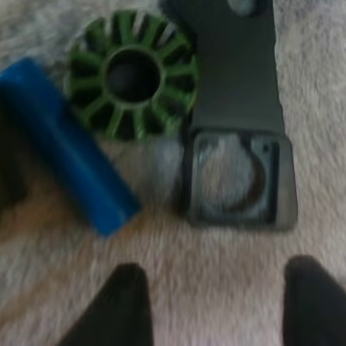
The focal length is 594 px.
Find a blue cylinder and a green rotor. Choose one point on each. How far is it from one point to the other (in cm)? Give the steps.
Blue cylinder: pixel (68, 146), depth ~ 18.8 cm
Green rotor: pixel (133, 78), depth ~ 17.5 cm
Offset across the image ~ 3.0 cm
Depth offset = 18.8 - 17.5 = 1.3 cm
Distance = sqrt(offset across the image**2 + depth offset**2) = sqrt(3.0**2 + 1.3**2) = 3.3 cm
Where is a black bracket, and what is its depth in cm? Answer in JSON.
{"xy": [232, 102], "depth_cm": 19.8}
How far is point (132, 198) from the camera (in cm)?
19.9
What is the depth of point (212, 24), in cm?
20.0
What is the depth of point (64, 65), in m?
0.205
